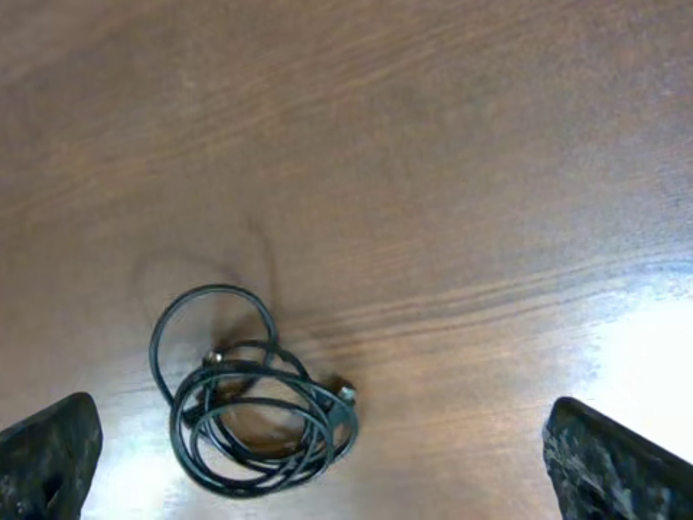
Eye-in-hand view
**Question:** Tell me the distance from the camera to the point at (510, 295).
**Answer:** roughly 322 millimeters

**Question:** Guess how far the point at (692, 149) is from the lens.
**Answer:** roughly 283 millimeters

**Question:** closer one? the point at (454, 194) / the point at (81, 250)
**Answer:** the point at (454, 194)

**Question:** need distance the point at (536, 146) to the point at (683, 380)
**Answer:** roughly 185 millimeters

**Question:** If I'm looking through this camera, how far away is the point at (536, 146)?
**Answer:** roughly 296 millimeters

